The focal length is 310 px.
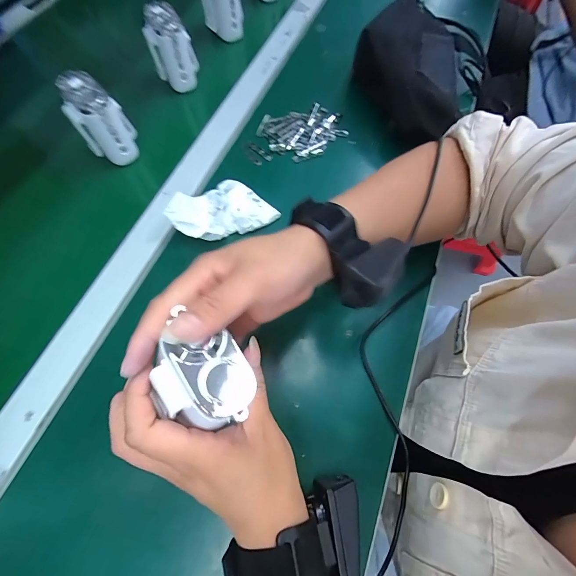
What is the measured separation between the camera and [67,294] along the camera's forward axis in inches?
24.09

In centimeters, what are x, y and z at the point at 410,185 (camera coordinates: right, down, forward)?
(10.3, -8.6, 26.2)

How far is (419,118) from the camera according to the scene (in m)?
0.376

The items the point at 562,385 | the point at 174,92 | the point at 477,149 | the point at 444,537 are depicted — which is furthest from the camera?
the point at 174,92

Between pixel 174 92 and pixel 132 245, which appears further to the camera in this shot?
pixel 174 92

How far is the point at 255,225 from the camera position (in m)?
0.361

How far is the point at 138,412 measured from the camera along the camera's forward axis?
0.589ft

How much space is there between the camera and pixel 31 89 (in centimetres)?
56.3

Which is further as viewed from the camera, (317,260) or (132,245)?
(132,245)

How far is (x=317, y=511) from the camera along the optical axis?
0.226m

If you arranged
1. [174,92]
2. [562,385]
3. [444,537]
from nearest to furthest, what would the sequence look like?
[562,385] < [444,537] < [174,92]

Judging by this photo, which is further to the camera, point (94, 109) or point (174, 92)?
point (174, 92)

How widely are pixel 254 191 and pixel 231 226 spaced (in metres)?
0.060

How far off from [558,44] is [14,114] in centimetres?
109.3

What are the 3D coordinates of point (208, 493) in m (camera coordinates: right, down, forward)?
(-0.047, 0.122, 0.186)

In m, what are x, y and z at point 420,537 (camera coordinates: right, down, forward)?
(0.090, 0.168, 0.211)

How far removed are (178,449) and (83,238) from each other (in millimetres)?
593

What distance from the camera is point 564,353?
18.2 cm

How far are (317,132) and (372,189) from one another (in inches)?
8.55

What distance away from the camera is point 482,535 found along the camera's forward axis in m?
0.180

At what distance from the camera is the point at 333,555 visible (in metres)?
0.214

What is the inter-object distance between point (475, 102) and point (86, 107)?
531 mm

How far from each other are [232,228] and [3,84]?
0.530m
